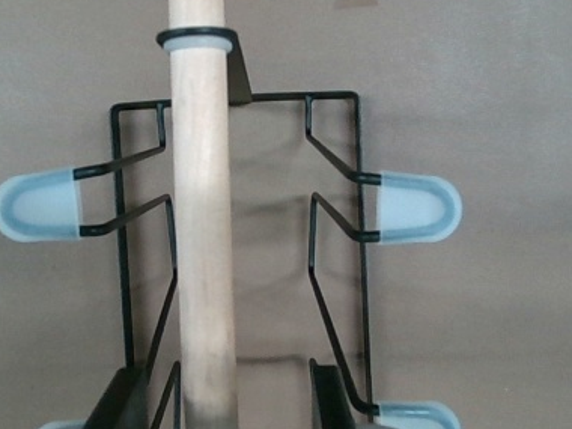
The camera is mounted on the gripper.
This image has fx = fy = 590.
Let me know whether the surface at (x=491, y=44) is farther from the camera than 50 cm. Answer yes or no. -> no
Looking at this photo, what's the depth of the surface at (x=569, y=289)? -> 32.3 cm
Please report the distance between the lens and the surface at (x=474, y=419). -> 32.9 cm
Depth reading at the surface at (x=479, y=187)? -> 31.6 cm
